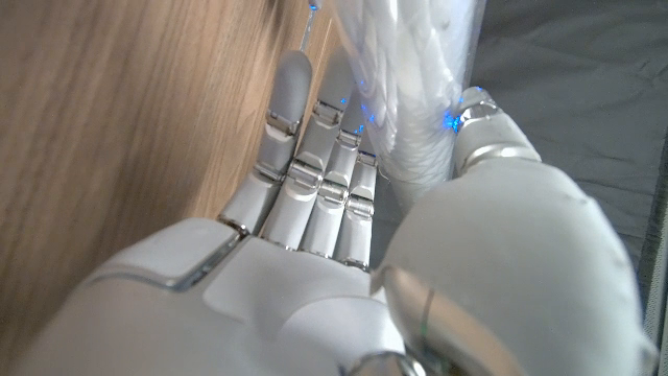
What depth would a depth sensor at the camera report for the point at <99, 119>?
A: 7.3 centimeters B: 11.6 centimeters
B: 11.6 centimeters
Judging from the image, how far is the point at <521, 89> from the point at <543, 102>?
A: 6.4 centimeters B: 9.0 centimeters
A: 6.4 centimeters
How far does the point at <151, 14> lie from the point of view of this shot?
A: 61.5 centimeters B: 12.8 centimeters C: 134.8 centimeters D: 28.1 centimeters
B: 12.8 centimeters
